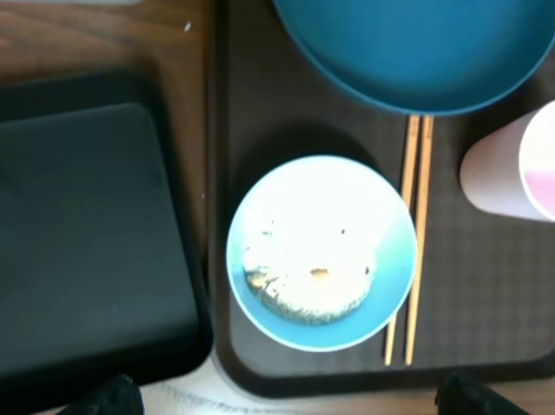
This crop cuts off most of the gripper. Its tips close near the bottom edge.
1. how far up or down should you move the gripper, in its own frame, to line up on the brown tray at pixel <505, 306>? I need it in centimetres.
It's 13.1cm down in the gripper's frame.
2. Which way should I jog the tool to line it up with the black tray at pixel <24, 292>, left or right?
The answer is left.
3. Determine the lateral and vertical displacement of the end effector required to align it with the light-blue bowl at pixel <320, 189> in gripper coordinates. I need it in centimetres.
Go 2.3cm to the right and 2.9cm down.
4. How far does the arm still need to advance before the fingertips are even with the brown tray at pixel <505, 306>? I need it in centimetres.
Looks like 22.3cm.
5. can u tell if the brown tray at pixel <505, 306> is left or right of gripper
My answer: right.
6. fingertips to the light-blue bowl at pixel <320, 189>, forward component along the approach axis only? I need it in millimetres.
About 210mm along the axis.
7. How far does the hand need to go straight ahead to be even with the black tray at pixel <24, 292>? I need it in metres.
0.175m from the fingertips.
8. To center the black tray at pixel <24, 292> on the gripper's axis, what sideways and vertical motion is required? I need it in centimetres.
Shift 17.1cm to the left and 8.7cm down.
